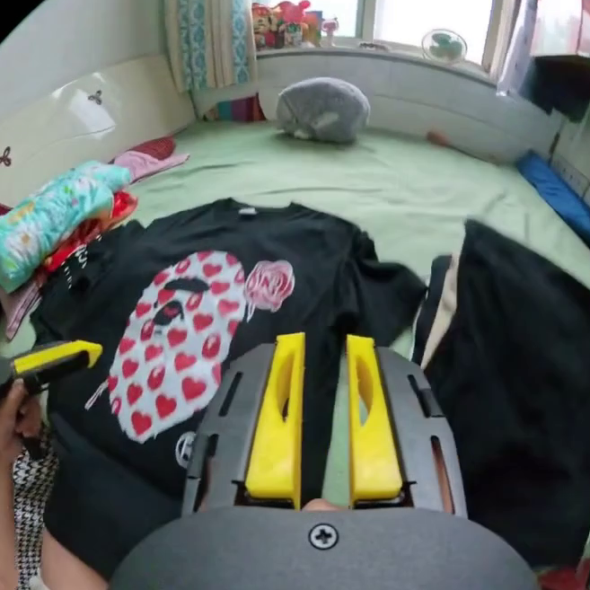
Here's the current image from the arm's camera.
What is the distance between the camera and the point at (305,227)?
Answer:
Its depth is about 0.549 metres.
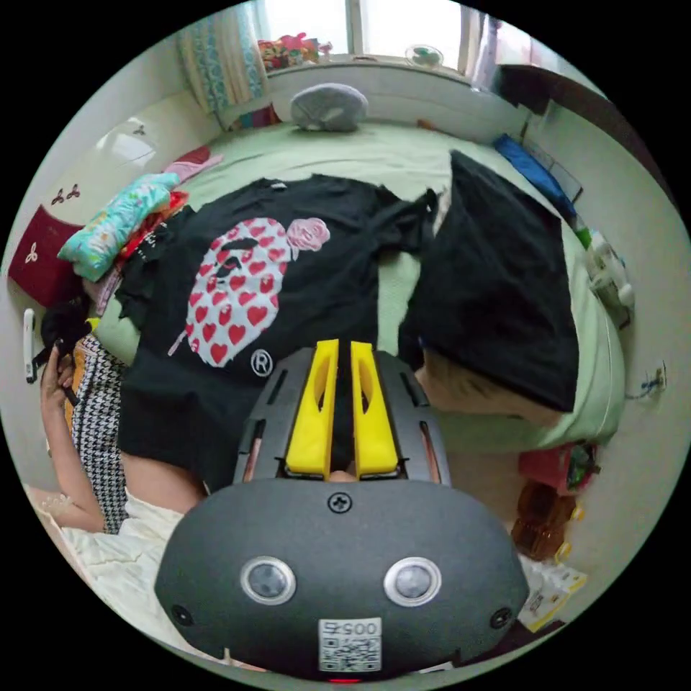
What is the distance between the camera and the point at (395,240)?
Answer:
Its depth is about 0.373 metres.
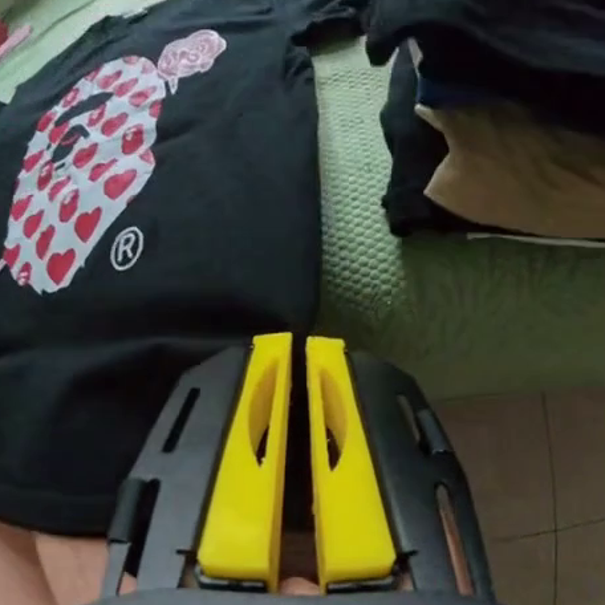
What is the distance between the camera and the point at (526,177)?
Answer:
Its depth is about 0.181 metres.
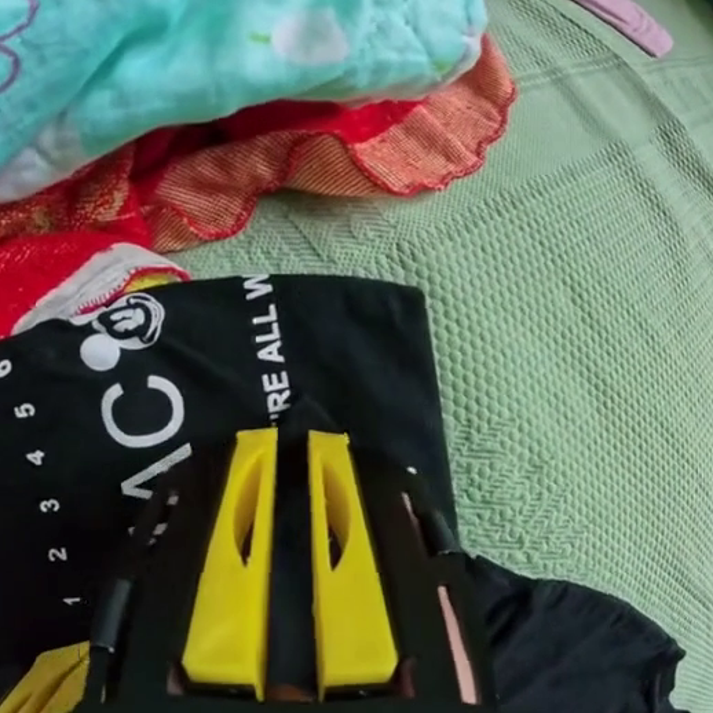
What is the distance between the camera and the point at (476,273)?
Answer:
Its depth is about 0.227 metres.
